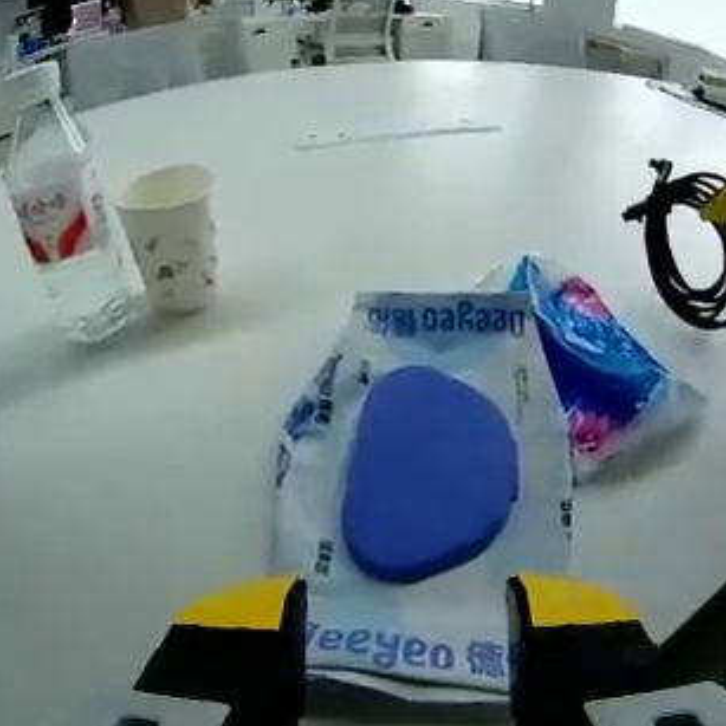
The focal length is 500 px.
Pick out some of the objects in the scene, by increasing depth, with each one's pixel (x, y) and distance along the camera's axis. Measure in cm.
clear plastic packaging bag: [450, 630], 16.0 cm
blue oval object: [431, 478], 20.7 cm
clear plastic bottle: [69, 235], 22.5 cm
blue plastic package: [616, 396], 23.2 cm
paper cup: [164, 214], 24.2 cm
gray mesh chair: [100, 69], 82.1 cm
gray mesh chair: [221, 39], 93.2 cm
gray mesh chair: [509, 34], 143.2 cm

